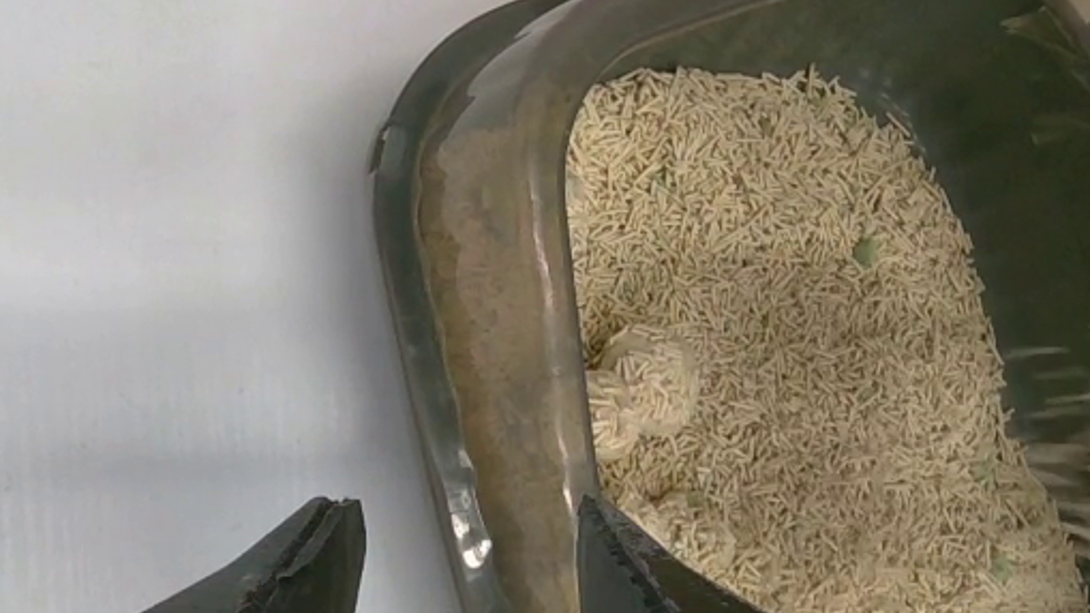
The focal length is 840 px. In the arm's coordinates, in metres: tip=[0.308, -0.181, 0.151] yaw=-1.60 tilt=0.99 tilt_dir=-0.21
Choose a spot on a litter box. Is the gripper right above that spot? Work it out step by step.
Litter box: at (983, 24)
Where the gripper would land: (363, 502)
Offset right in the image ≈ 0.202 m
Offset up in the image ≈ 0.163 m
Image right, in the arm's axes = (cos(yaw), sin(yaw)) = (cos(-1.60), sin(-1.60)) = (-0.029, -1.000)
Image up, in the arm's axes = (-sin(yaw), cos(yaw)) = (1.000, -0.029)
Move = offset right · image right + offset up · image up = 0.202 · (-0.029, -1.000) + 0.163 · (1.000, -0.029) = (0.157, -0.207) m
Goal = tip + move = (0.308, -0.181) + (0.157, -0.207) = (0.465, -0.388) m
Distance to move = √(0.157² + (-0.207)²) = 0.260 m
Lined up (within 0.02 m)? 0.260 ≥ 0.02, so no
